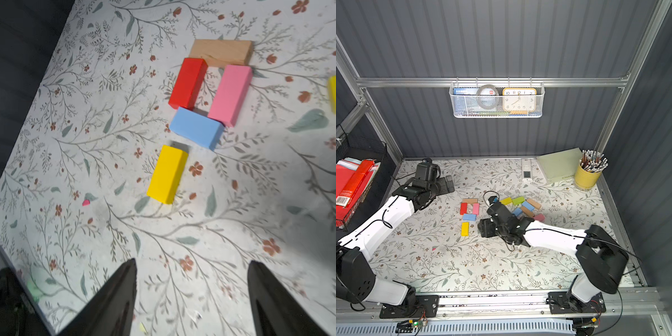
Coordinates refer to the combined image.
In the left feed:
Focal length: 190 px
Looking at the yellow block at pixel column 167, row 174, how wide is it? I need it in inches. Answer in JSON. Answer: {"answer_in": 1.3}
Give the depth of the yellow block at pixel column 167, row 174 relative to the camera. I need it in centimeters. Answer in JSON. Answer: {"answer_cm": 21.8}
